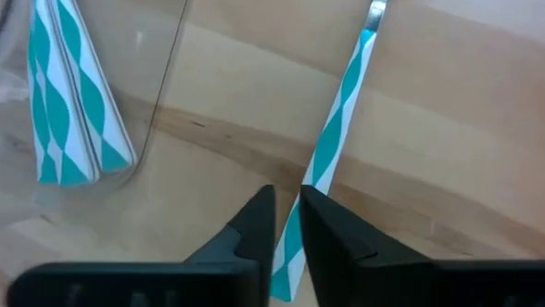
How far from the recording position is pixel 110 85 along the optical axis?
152mm

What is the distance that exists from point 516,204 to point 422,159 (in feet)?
0.138

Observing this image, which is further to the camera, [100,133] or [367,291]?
[100,133]

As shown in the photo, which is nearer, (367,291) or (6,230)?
(367,291)

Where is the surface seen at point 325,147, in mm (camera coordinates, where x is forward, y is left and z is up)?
(131, -23, 2)

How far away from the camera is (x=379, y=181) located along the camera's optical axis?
13.6 cm

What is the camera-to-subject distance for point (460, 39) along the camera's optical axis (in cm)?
13.5

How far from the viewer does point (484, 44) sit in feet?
0.438

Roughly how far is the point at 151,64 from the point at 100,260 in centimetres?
10.2

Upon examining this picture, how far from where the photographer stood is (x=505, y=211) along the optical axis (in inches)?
5.11

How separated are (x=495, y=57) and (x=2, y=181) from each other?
0.252 metres

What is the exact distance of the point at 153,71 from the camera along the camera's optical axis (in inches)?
5.92

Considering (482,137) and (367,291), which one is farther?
(482,137)

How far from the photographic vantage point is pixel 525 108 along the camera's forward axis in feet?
0.429

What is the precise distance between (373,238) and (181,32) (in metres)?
0.133

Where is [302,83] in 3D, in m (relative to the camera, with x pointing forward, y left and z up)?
(0.142, -0.014, 0.033)

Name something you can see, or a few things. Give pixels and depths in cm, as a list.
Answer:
- spoon [340,114]: 13.2 cm

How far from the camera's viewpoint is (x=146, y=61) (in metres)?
0.151
